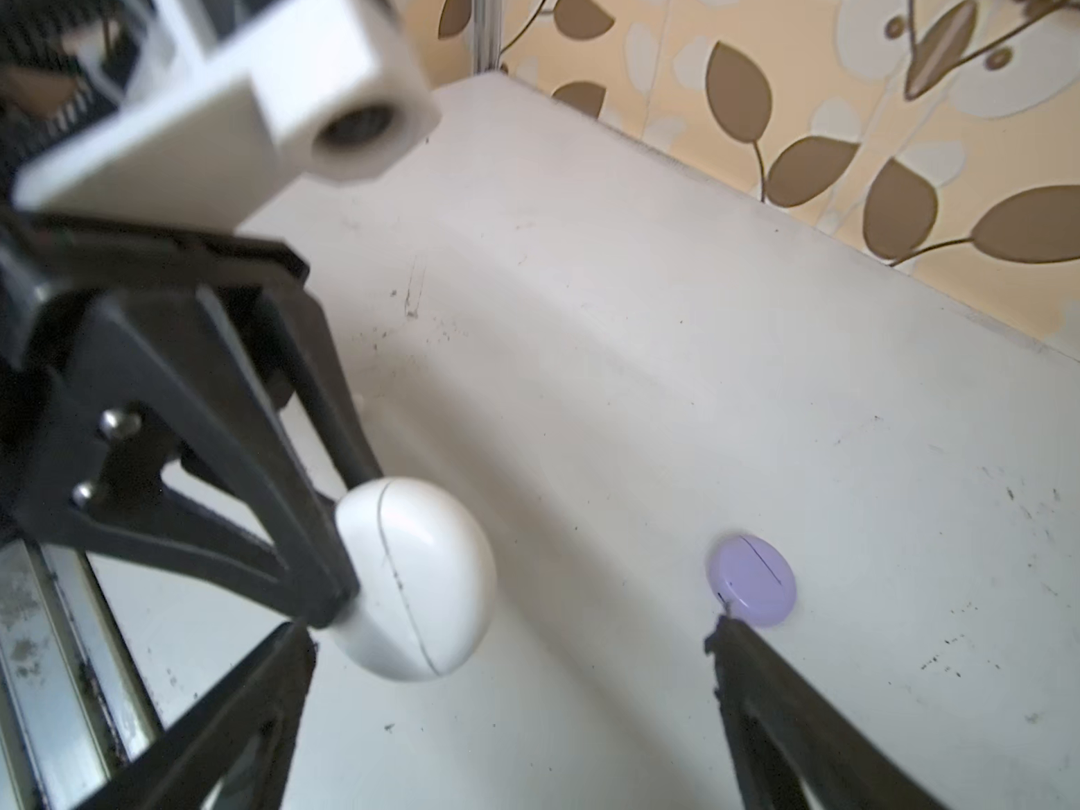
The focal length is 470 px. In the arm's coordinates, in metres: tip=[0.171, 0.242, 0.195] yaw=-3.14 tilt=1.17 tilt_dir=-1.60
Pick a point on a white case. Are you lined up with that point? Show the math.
White case: at (416, 580)
Going straight down, the gripper lands at: (477, 743)
Error right in the picture: about -0.021 m
Error up in the picture: about 0.016 m
Picture right, in the arm's axes = (cos(yaw), sin(yaw)) = (cos(-3.14), sin(-3.14)) = (-1.000, -0.002)
Picture up, in the arm's axes = (-sin(yaw), cos(yaw)) = (0.002, -1.000)
Move = error right * picture right + error up * picture up = -0.021 * (-1.000, -0.002) + 0.016 * (0.002, -1.000) = (0.021, -0.016) m
New position = tip + move = (0.171, 0.242) + (0.021, -0.016) = (0.192, 0.226) m
Distance to move = sqrt(0.021^2 + (-0.016)^2) = 0.026 m
Lined up (within 0.02 m)? 0.026 >= 0.02, so no
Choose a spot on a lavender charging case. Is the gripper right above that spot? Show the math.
Lavender charging case: at (752, 580)
Going straight down, the gripper lands at: (477, 743)
Error right in the picture: about 0.160 m
Error up in the picture: about 0.074 m
Picture right, in the arm's axes = (cos(yaw), sin(yaw)) = (cos(-3.14), sin(-3.14)) = (-1.000, -0.002)
Picture up, in the arm's axes = (-sin(yaw), cos(yaw)) = (0.002, -1.000)
Move = error right * picture right + error up * picture up = 0.160 * (-1.000, -0.002) + 0.074 * (0.002, -1.000) = (-0.160, -0.074) m
New position = tip + move = (0.171, 0.242) + (-0.160, -0.074) = (0.011, 0.168) m
Distance to move = sqrt((-0.160)^2 + (-0.074)^2) = 0.176 m
Lined up (within 0.02 m)? 0.176 >= 0.02, so no
